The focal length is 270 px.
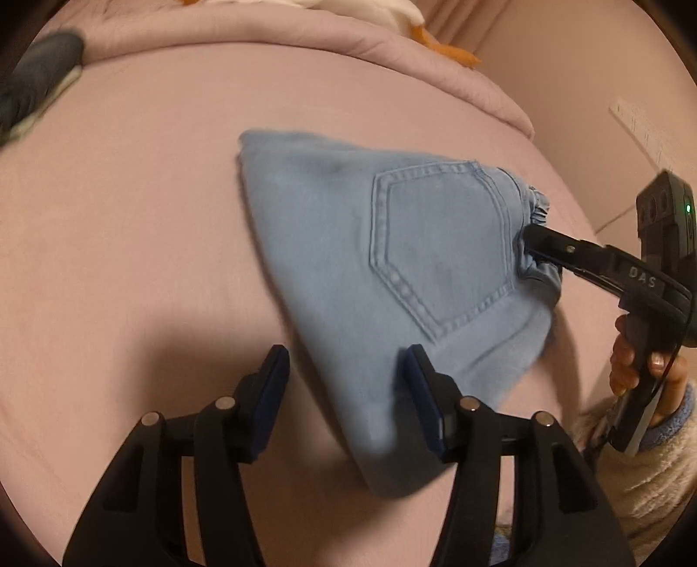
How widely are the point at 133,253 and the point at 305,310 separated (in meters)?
0.10

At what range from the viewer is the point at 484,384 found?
0.425 feet

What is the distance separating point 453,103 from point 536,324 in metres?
0.52

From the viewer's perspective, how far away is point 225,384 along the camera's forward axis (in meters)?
0.10

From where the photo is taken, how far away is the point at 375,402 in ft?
0.35

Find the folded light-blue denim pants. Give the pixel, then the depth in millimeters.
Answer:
[392, 262], 130 millimeters

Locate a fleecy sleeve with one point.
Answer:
(645, 471)

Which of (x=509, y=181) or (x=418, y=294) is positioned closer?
(x=418, y=294)

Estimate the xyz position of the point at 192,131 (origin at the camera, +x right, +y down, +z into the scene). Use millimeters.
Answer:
(-125, -121, 161)

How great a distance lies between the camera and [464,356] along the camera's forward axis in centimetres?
13.3

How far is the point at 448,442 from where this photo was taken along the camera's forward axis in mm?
60

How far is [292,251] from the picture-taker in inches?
4.88

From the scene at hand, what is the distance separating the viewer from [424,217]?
139 millimetres

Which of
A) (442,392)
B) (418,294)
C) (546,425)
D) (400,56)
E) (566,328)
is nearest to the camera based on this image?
(546,425)

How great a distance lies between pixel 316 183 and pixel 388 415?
120 millimetres

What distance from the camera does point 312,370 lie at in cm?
11.8

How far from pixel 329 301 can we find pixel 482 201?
4.59 inches

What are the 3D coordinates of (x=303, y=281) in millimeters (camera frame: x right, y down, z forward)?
(-21, -1, 120)

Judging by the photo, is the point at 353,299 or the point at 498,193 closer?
the point at 353,299
